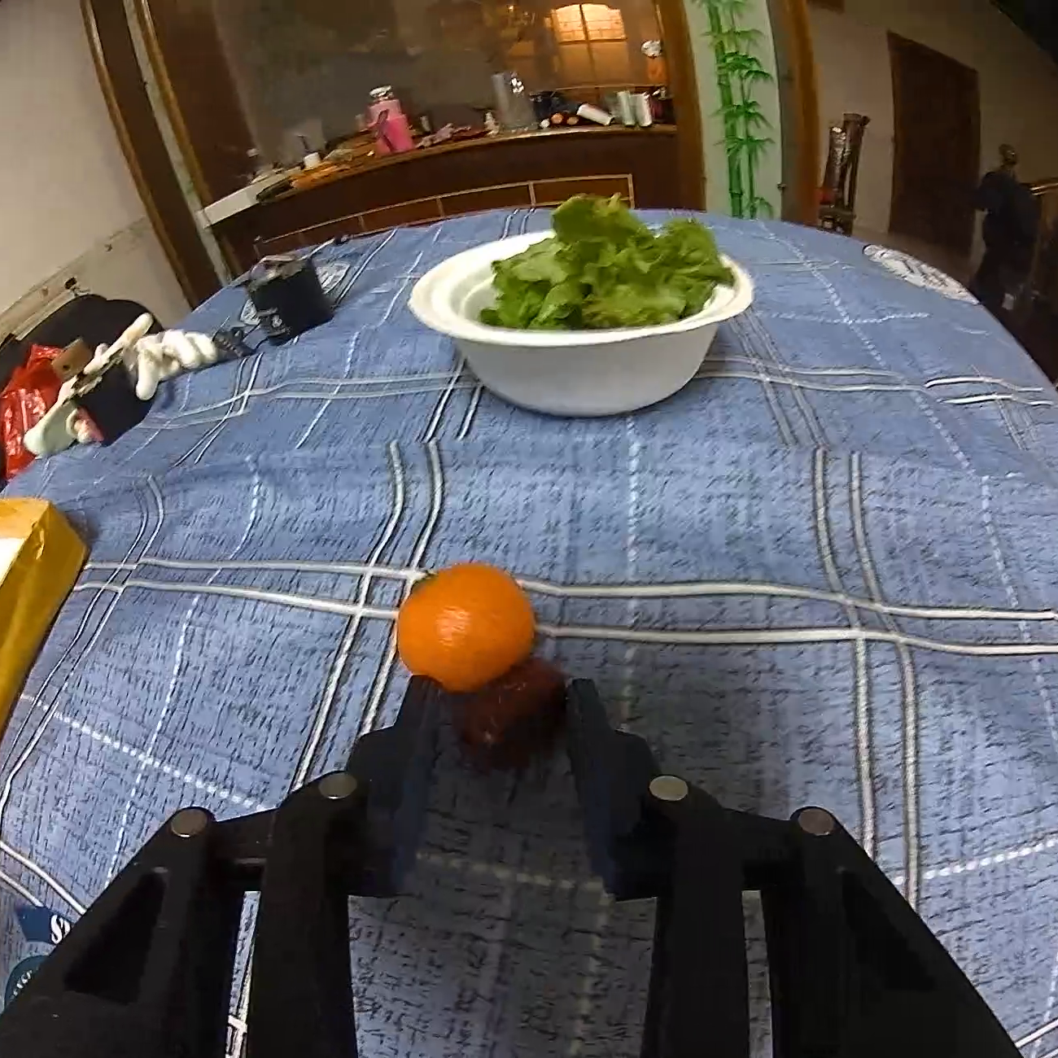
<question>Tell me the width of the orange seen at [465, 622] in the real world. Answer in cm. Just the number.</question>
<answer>3.4</answer>
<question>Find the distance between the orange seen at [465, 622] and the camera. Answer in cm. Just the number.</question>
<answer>11.4</answer>
